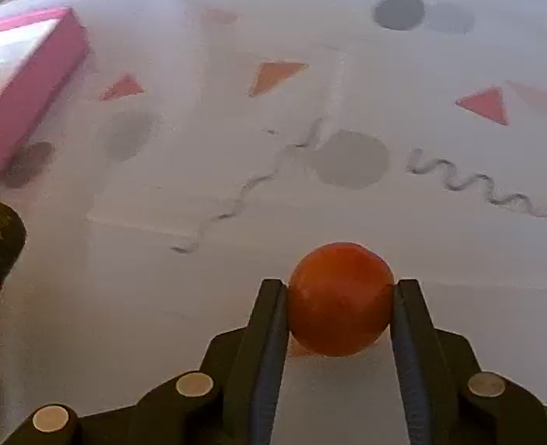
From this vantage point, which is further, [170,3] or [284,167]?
[170,3]

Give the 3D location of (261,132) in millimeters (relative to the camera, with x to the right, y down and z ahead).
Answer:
(-5, -39, 206)

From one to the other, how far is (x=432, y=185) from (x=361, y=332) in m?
0.080

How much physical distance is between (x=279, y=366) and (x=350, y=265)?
32mm

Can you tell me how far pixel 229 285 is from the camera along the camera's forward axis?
0.532 ft

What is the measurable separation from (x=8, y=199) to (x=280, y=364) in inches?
6.51

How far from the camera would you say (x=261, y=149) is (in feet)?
0.653

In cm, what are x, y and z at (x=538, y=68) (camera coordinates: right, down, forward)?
(13.0, -7.4, 20.2)

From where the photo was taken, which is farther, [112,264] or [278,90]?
[278,90]

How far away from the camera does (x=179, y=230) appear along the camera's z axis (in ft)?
0.589

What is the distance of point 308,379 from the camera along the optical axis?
0.139 meters

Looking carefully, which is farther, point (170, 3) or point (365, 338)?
point (170, 3)

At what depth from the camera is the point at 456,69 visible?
212 mm

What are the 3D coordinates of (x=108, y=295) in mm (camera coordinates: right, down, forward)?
(-60, 27, 167)

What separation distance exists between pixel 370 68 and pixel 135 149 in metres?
0.118

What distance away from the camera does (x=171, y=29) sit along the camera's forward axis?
0.265 m

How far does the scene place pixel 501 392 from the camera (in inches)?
2.94

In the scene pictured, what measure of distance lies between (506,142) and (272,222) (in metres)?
0.101

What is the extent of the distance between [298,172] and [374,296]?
0.270 ft

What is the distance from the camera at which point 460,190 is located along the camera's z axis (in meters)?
0.171

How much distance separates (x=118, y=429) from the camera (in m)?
0.077

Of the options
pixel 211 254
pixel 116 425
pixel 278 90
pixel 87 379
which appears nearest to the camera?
pixel 116 425

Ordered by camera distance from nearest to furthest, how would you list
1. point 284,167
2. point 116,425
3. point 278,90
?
point 116,425, point 284,167, point 278,90
